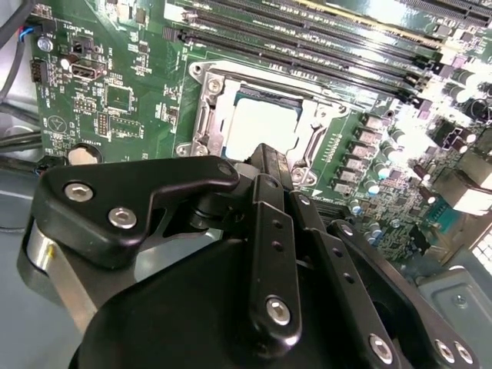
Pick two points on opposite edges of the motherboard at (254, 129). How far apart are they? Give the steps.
Real span ≈ 30.4 cm
Opposite edges: (41, 129), (487, 129)
Span in the image = 487 − 41 = 446 px
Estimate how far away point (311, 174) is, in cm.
22.4
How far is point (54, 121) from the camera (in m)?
0.203
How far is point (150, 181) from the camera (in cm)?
9.0
